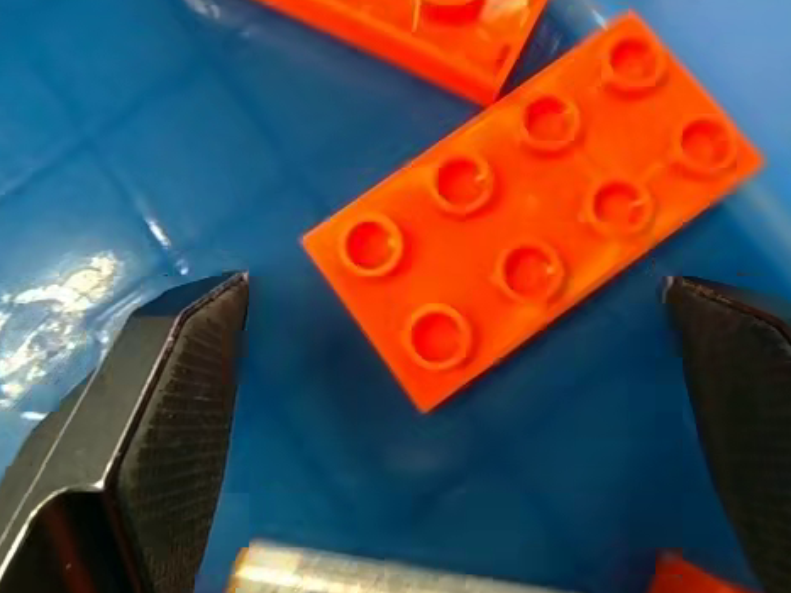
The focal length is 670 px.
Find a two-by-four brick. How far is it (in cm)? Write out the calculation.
Pixel: (534, 207)
Endpoints: (361, 327), (698, 86)
Apparent span = √((698 - 361)² + (327 - 86)²) = 414 px
Actual span ≈ 6.0 cm
Depth = focal length × actual span / apparent span = 670 × 6.0 / 414 = 9.7 cm
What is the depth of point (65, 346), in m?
0.106
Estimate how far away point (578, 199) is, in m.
0.094
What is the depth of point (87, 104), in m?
0.113
